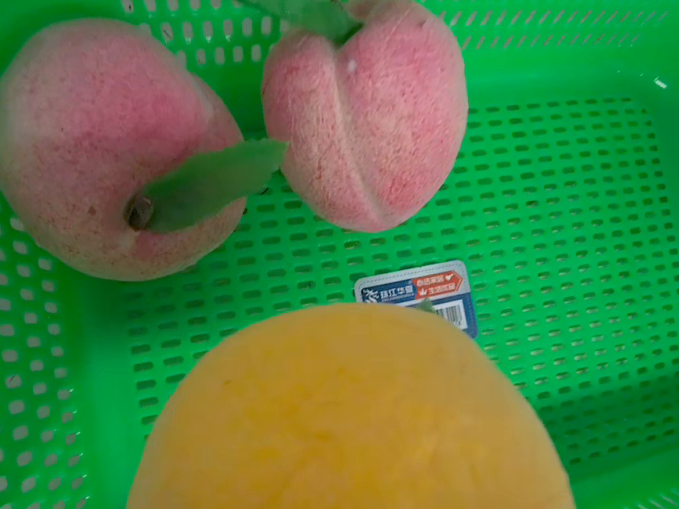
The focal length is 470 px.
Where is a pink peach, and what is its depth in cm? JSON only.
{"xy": [102, 111], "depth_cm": 11.4}
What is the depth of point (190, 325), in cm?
18.5
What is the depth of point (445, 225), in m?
0.21
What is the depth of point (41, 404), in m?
0.14
